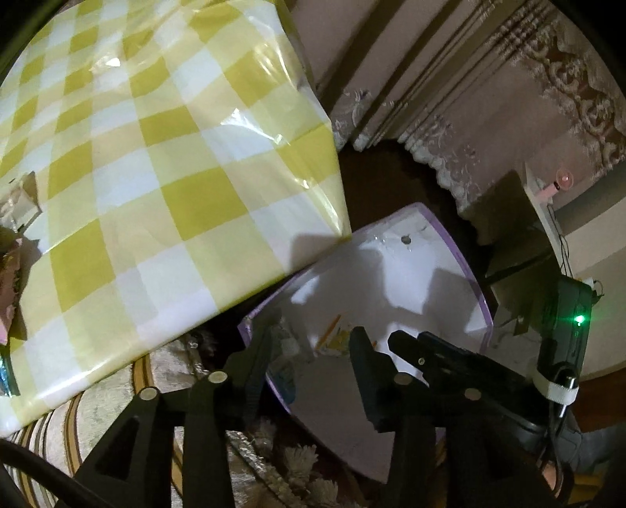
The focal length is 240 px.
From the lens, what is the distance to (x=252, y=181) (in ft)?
0.624

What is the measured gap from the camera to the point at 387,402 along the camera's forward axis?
70 millimetres

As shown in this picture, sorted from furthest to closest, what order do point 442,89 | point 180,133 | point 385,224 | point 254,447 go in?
1. point 442,89
2. point 385,224
3. point 180,133
4. point 254,447

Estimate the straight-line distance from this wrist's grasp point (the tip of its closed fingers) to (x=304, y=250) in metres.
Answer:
0.076

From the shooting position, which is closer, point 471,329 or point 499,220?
point 471,329

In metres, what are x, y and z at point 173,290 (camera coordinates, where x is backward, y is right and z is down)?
(-0.141, -0.089, 0.014)

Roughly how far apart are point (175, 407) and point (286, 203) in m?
0.168

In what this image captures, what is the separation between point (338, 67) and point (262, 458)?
89.0cm

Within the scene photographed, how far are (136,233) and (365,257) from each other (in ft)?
1.032

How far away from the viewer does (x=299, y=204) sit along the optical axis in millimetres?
200

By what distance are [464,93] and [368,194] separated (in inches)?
34.65

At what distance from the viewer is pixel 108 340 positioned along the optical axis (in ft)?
0.365

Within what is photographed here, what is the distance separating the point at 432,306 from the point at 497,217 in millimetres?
1295

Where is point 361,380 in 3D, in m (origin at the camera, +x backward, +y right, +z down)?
(-0.086, 0.021, 0.044)

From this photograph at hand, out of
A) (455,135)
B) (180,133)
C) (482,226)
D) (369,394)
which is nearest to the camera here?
(369,394)

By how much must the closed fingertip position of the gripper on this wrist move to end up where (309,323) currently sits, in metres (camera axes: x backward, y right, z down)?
(-0.151, 0.001, 0.031)

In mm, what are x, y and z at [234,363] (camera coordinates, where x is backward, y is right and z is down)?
(-87, -30, 38)

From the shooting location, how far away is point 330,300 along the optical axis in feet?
1.039

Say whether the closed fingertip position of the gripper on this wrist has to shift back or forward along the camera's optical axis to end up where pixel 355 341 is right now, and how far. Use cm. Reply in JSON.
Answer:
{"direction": "back", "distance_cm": 2.6}

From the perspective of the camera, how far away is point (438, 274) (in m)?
0.360

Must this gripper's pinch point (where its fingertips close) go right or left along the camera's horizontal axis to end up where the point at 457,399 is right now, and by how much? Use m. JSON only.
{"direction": "right", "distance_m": 0.051}

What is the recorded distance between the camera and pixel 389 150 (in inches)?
54.17

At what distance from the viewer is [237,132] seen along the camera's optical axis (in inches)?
7.86

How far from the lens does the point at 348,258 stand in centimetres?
35.8

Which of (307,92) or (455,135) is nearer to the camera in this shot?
(307,92)

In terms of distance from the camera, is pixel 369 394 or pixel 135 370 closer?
pixel 369 394

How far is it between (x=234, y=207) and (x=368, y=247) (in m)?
0.255
